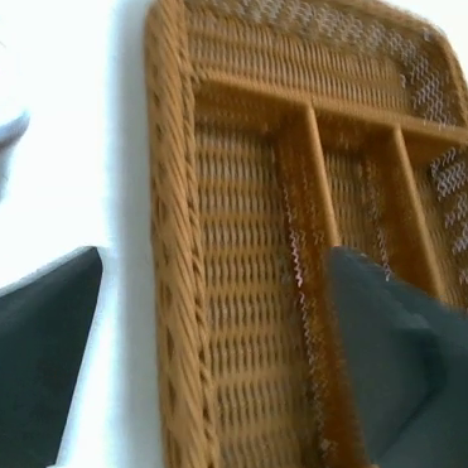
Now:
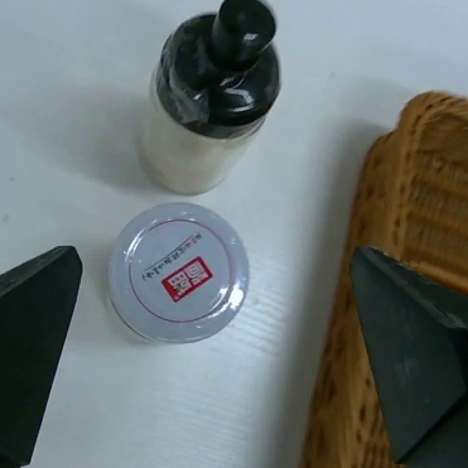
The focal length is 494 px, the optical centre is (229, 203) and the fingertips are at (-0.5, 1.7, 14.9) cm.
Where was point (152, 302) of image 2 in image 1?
out of view
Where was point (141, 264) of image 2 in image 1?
out of view
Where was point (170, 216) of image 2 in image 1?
out of view
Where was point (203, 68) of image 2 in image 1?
out of view
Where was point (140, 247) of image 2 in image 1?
out of view
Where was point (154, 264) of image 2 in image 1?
out of view
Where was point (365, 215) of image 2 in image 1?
[155, 61]
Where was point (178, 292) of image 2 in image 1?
out of view
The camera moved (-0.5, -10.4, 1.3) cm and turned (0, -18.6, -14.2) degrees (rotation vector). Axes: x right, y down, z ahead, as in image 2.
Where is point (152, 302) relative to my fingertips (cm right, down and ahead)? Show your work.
In image 1: out of view, so can't triangulate
Estimated depth ≈ 20.9 cm
Right of the camera = (x − centre x) × depth / focal length = (152 − 229) × 20.9 / 494 = -3.3 cm
Down from the camera = (y − centre y) × depth / focal length = (302 − 203) × 20.9 / 494 = 4.2 cm
Offset = (right, down, depth) − fingertips = (-3.3, 4.2, 20.9) − (-0.5, 1.7, 14.9) = (-2.8, 2.5, 6.0) cm
Between the fingers? no
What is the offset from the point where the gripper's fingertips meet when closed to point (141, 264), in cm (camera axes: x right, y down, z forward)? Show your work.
In image 1: out of view, so can't triangulate
Estimated depth ≈ 21.1 cm
Right of the camera = (x − centre x) × depth / focal length = (141 − 229) × 21.1 / 494 = -3.8 cm
Down from the camera = (y − centre y) × depth / focal length = (264 − 203) × 21.1 / 494 = 2.6 cm
Offset = (right, down, depth) − fingertips = (-3.8, 2.6, 21.1) − (-0.5, 1.7, 14.9) = (-3.3, 0.9, 6.2) cm
Between the fingers? no
